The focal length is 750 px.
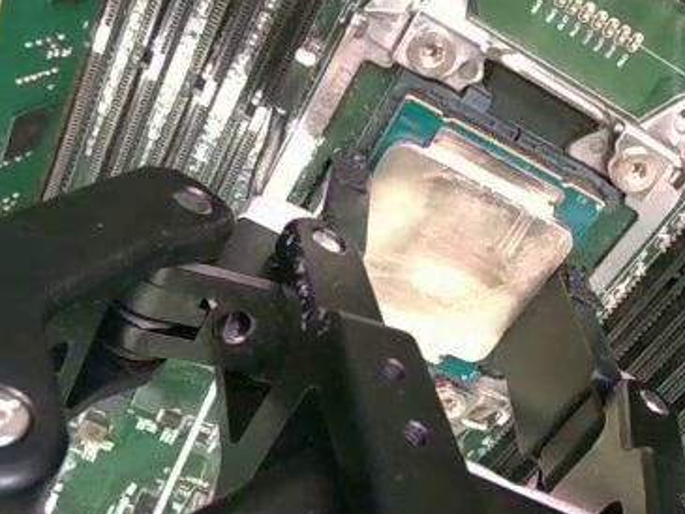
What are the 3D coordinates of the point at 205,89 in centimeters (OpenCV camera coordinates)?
(-2.6, -3.2, 14.5)

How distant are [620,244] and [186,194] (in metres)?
0.093

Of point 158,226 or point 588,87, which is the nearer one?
point 158,226

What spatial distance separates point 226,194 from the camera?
156mm

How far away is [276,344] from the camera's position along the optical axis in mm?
107

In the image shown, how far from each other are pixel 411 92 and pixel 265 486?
87 millimetres

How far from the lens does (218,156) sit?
152 mm

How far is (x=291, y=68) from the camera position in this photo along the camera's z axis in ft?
0.465

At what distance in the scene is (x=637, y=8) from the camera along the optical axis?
0.131 metres

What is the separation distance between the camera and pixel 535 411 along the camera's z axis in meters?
0.132

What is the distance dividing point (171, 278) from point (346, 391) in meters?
0.032

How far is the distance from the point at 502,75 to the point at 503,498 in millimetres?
83

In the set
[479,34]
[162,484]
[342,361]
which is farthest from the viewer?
[162,484]

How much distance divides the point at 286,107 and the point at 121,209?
0.055 meters

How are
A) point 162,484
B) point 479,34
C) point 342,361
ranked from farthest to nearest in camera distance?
point 162,484 → point 479,34 → point 342,361

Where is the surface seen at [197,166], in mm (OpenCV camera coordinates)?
(-29, -18, 153)

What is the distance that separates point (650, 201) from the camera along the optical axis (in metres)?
0.149

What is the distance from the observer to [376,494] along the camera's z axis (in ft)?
0.224

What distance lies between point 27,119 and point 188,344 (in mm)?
56

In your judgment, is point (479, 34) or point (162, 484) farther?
point (162, 484)

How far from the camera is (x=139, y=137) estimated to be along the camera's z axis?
0.150 m

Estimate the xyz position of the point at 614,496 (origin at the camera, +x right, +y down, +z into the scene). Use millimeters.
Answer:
(36, 32, 95)
